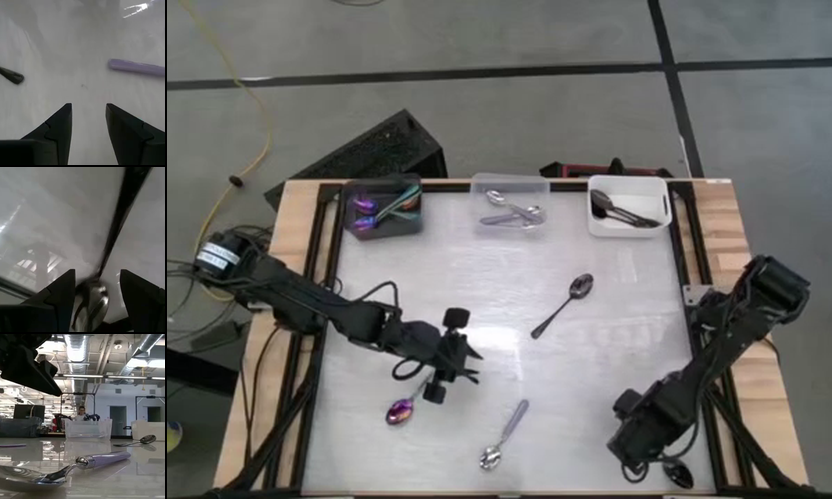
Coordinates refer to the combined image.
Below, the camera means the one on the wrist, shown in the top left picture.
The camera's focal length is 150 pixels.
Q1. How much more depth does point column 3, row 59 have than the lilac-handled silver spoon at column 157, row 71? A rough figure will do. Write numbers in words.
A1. Five centimetres.

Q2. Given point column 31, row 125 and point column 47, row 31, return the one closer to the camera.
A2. Point column 31, row 125.

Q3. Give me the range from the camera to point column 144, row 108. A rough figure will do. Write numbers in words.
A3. Twenty centimetres.

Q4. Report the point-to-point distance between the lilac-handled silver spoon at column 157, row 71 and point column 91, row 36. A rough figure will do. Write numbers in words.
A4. Thirteen centimetres.

